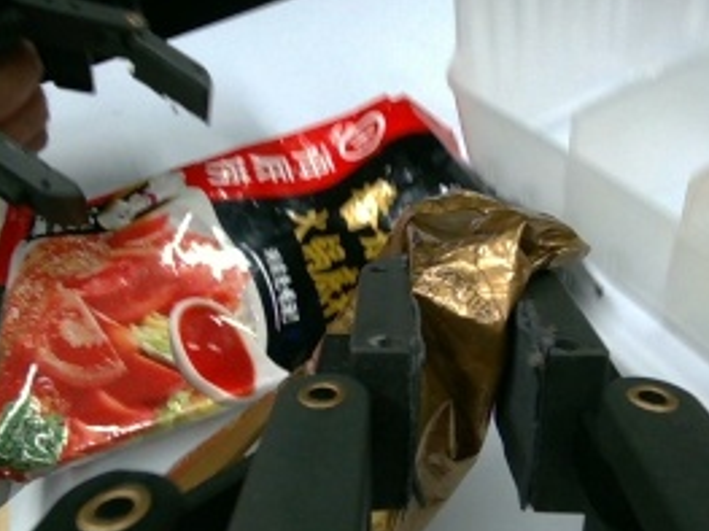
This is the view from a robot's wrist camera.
Question: Say which is more distant from the camera: the spot at <659, 413> or the spot at <31, 114>. Return JSON.
Answer: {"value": "spot at <31, 114>"}

Question: Give the 3D distance separating the spot at <659, 413> and the spot at <230, 411>. I need it in metres. Return JSON.
Answer: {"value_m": 0.156}

Question: Check which of the spot at <130, 419> and the spot at <416, 14> is farther from the camera. Return JSON.
Answer: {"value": "spot at <416, 14>"}

Question: What's the z-distance of the spot at <203, 359> from the camera in metres? Return JSON.
Answer: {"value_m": 0.205}

